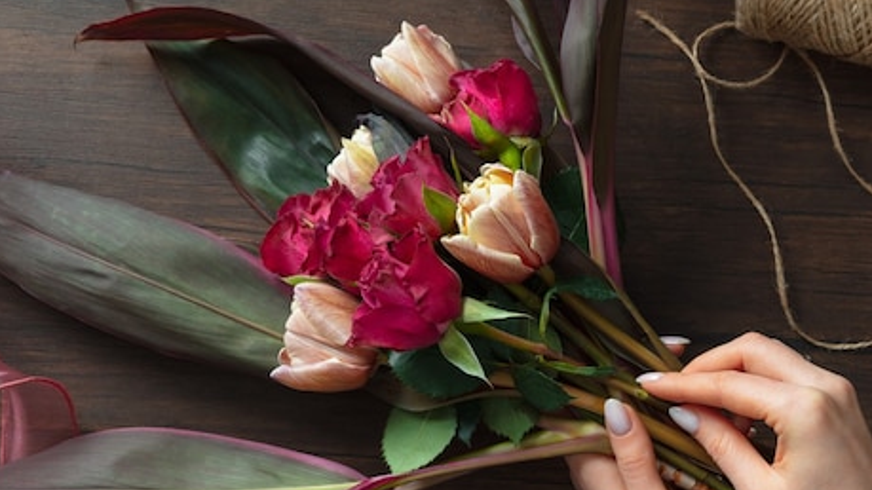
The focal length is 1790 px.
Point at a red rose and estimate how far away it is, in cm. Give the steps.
Location: (407, 297)
Opposite edges: (379, 346), (434, 245)
Size in the image = sqrt((434 - 379)**2 + (346 - 245)**2) = 115 px
Real size ~ 6.1 cm
Depth = focal length * real size / size in the image = 1790 * 6.1 / 115 = 94.9 cm
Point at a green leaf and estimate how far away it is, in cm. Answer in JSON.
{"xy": [130, 272], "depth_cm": 108.5}
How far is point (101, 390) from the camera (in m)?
1.15
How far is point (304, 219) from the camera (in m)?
0.99
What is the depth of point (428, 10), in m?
1.17
